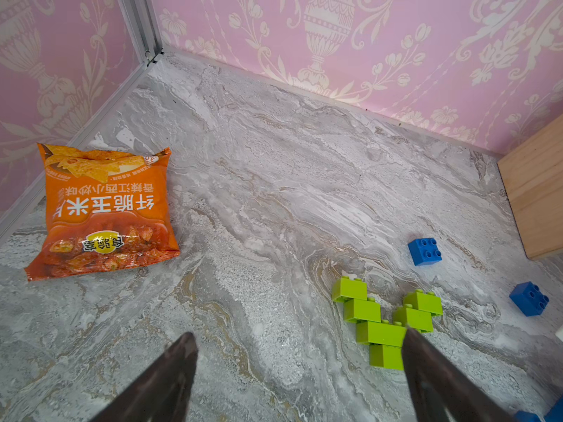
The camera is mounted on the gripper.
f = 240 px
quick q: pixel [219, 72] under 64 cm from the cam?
Yes.
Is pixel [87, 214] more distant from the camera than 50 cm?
No.
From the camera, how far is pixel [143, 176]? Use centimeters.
~27.8 cm.
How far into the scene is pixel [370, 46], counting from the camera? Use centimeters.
~39.8 cm.
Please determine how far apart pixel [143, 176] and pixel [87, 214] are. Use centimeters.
~6.0 cm.
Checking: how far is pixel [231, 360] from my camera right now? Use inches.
~9.8 in.
